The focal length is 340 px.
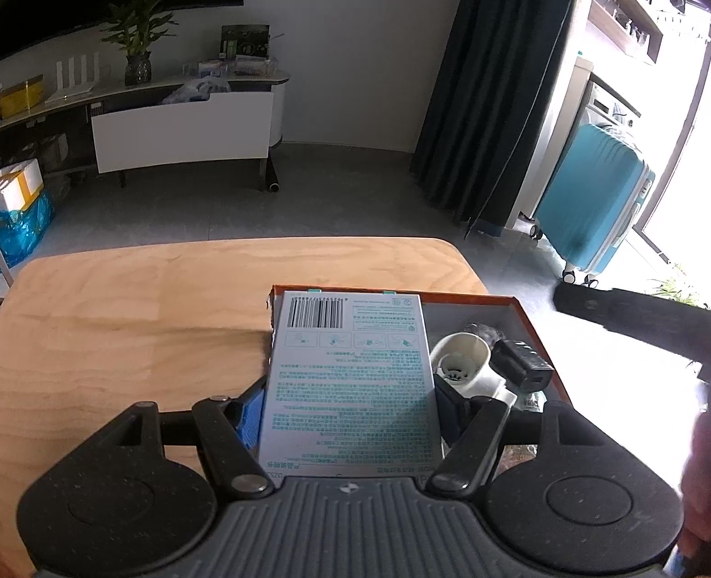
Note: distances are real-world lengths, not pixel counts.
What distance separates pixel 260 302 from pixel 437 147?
50.60 inches

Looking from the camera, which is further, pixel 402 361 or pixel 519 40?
pixel 519 40

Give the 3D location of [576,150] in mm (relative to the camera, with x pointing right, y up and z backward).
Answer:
(927, 598, -1129)

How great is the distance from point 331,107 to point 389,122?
28.8 cm

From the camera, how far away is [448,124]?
4.151 feet

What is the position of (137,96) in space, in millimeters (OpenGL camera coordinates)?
(-680, 619, -786)

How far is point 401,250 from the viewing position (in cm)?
40.0

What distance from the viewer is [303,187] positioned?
1269 mm

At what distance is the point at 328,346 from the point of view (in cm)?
14.8

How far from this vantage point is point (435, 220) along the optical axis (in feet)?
4.217

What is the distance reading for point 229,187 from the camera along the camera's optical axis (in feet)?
3.890

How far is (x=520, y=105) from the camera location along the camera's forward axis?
0.932 m

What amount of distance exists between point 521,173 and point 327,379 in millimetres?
1239

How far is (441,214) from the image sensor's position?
4.382 ft

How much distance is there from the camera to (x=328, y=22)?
1.064 meters

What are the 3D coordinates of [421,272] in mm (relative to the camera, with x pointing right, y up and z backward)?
(74, 19, -376)

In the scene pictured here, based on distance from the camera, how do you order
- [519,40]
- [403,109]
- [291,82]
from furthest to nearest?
[403,109] → [291,82] → [519,40]

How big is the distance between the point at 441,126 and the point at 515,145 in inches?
15.79

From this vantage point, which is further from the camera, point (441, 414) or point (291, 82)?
point (291, 82)

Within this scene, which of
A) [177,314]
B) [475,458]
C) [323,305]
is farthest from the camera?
[177,314]

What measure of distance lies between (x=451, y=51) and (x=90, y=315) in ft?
5.008

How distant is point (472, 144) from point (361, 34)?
2.149 feet
